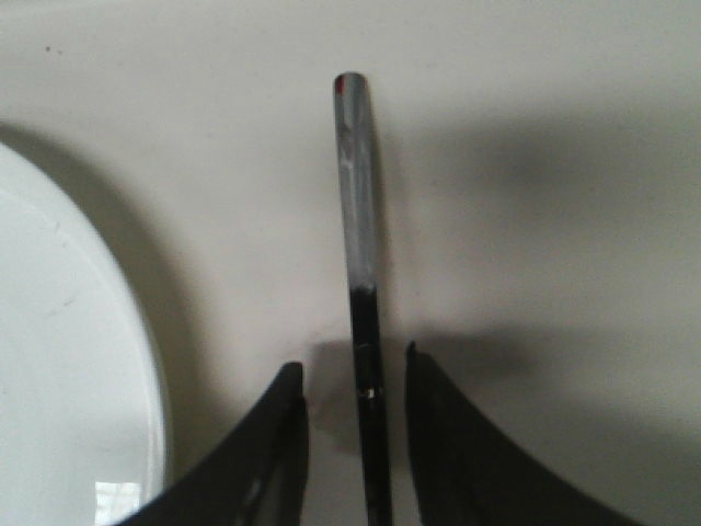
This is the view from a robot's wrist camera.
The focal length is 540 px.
Measured from the camera, the surface at (643, 486) is 12.0 cm away.
The surface at (83, 127) has a depth from the camera of 15.3 cm.
Looking through the camera, the surface at (276, 359) is about 13.5 cm away.
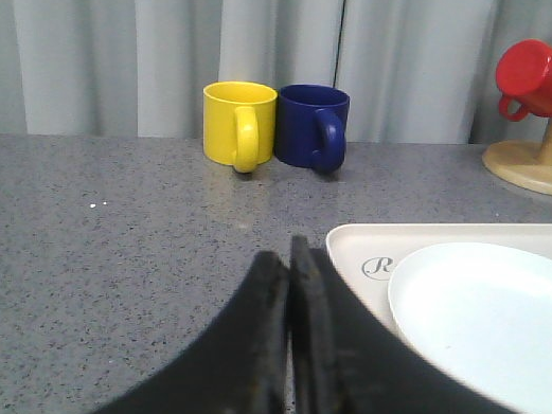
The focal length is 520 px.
Measured from the camera, the surface at (399, 117) is 71.1 cm away.
The surface at (475, 336) has a depth from the camera of 38.4 cm.
Looking through the camera, the surface at (12, 365) is about 34.1 cm away.
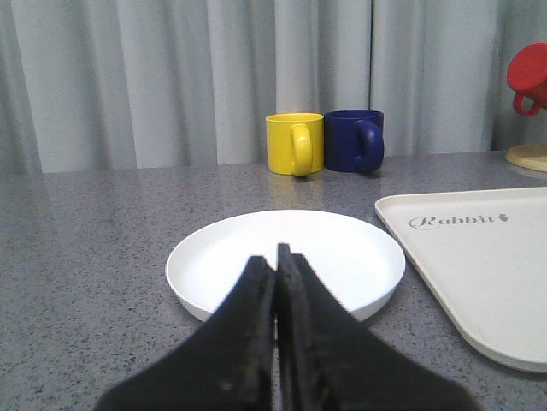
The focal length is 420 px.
Measured from the camera, the surface at (194, 69) is 68.9 cm away.
The surface at (344, 204) has a depth from the camera of 49.4 cm.
Looking through the camera, the surface at (229, 65) is about 65.9 cm away.
